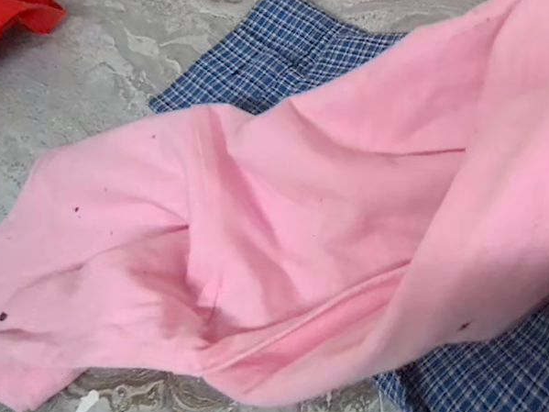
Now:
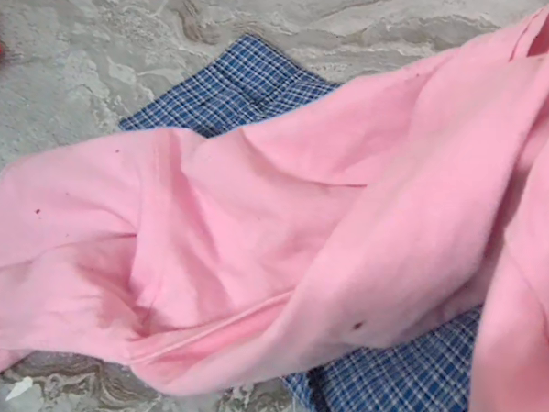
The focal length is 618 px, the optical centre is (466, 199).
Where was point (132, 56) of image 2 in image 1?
[151, 25]
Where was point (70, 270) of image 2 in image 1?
[122, 276]
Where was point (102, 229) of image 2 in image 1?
[148, 224]
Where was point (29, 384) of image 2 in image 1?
[96, 397]
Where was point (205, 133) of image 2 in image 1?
[246, 106]
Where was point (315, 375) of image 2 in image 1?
[406, 371]
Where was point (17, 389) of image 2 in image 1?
[84, 404]
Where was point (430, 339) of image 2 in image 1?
[533, 323]
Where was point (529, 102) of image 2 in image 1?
out of view
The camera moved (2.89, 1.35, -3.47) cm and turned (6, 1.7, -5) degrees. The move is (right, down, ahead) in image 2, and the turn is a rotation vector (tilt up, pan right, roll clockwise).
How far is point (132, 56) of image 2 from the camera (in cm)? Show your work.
Same point in image 1: (151, 25)
Lens distortion: small, but non-square pixels can throw off triangulation
Estimated depth ≈ 42.3 cm
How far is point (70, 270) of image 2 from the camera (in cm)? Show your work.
Same point in image 1: (122, 276)
Lens distortion: small
Corrected for the turn = (122, 276) rotated by (-6, -1.7, 5) degrees = (83, 312)
Disparity in y = 312 - 270 = 42 px
Pixels from centre = 312 - 199 = 113 px
Depth = (focal length · move down - pixels from centre · move ahead) / disparity = (618 · 1.35 - 113 · (-3.47)) / 42 = (834.3 - (-392.11)) / 42 = 1226.41 / 42 = 29.2 cm
